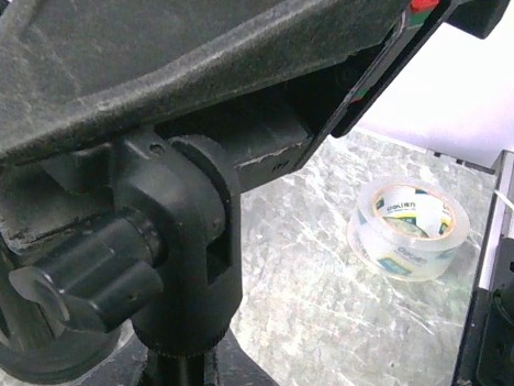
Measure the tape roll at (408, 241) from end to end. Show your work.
Actual size ≈ 9.9 cm
Edge pixels: (356, 212), (458, 246)
Size in the image = sqrt((458 - 356)^2 + (246 - 212)^2) = 108 px
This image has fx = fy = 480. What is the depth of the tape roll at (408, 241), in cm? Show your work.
Distance = focal length * actual size / size in the image = 480 * 9.9 / 108 = 44.0 cm
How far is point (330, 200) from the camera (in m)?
0.544
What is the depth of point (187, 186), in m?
0.078
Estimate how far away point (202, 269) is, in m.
0.085
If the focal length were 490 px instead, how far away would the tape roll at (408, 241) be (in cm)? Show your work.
Distance = focal length * actual size / size in the image = 490 * 9.9 / 108 = 44.9 cm
